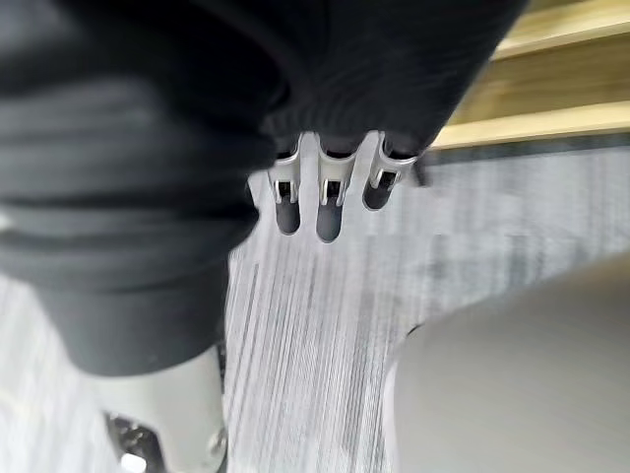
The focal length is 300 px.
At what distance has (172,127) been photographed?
0.142 feet

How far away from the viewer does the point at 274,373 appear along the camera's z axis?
667 millimetres

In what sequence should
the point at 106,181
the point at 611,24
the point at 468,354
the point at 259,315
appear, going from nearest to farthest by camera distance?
the point at 106,181 → the point at 468,354 → the point at 611,24 → the point at 259,315

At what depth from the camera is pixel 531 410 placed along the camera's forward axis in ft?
0.359

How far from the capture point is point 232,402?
704 mm

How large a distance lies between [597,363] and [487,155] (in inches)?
20.96

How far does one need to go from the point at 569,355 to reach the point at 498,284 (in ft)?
1.489

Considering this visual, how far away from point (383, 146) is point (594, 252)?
20.84 inches

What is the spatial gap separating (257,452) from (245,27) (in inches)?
30.96

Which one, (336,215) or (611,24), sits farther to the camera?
(611,24)

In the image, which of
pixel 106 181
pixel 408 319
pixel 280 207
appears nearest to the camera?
pixel 106 181

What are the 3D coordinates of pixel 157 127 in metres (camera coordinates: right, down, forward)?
(-0.021, -0.017, 0.042)

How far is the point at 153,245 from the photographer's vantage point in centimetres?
4.9

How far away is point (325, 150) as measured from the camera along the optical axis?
0.435 feet

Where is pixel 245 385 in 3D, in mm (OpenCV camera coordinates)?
(-143, 320, 695)

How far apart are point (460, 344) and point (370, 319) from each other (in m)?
0.467

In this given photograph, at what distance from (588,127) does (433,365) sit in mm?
510

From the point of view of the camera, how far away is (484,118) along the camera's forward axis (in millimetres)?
455

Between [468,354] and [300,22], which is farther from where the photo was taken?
[468,354]

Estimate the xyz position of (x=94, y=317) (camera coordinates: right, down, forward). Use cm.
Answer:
(-3.5, 1.1, 4.9)

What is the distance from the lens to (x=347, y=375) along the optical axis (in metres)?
0.594

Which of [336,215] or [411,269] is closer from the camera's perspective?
[336,215]

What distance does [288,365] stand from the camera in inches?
25.80
